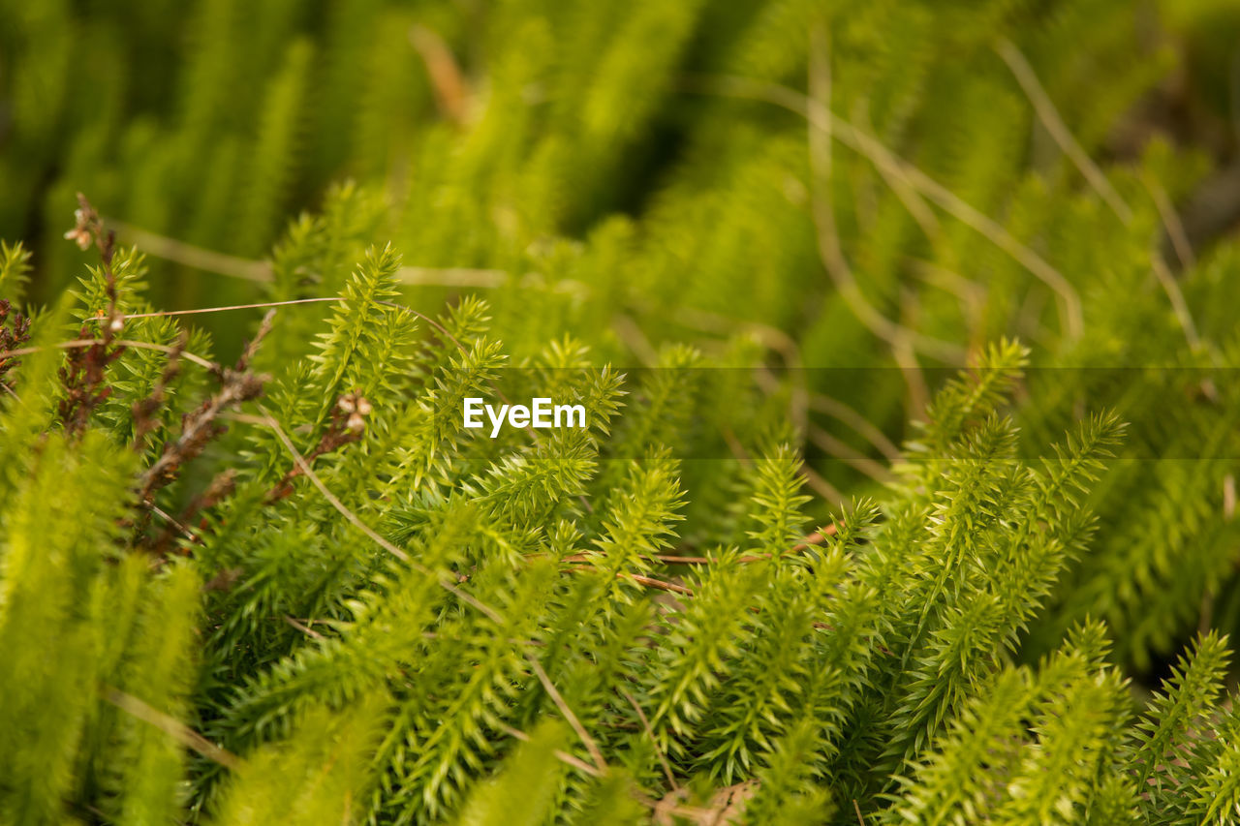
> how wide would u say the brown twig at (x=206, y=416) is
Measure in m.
approximately 0.005m
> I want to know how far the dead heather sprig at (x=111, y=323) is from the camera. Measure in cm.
approximately 23.1cm
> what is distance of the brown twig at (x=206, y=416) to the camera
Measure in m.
approximately 0.229m
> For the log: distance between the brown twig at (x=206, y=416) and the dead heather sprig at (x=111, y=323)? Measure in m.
approximately 0.022m
